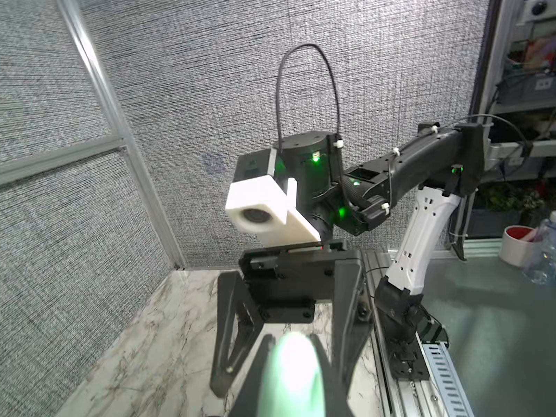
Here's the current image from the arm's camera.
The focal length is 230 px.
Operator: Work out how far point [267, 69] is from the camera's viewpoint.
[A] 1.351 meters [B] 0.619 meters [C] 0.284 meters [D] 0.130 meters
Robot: [B]
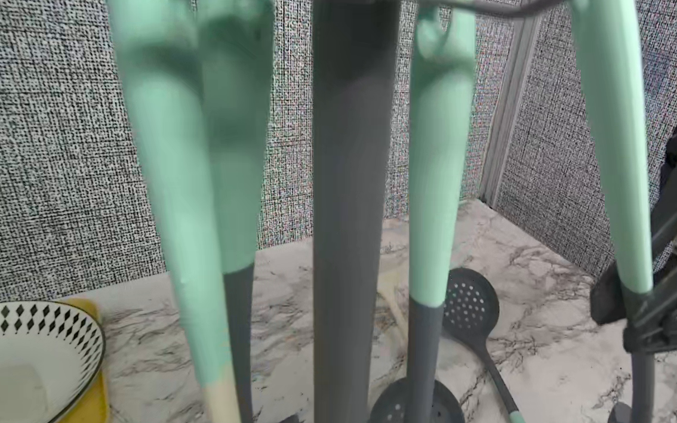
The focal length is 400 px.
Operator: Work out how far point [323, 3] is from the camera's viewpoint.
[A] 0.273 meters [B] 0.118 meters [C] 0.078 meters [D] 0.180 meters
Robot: [C]
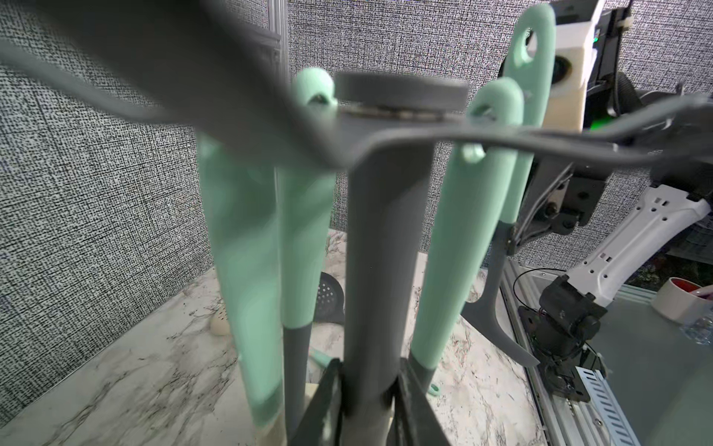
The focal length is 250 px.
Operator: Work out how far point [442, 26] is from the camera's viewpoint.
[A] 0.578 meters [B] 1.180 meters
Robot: [A]
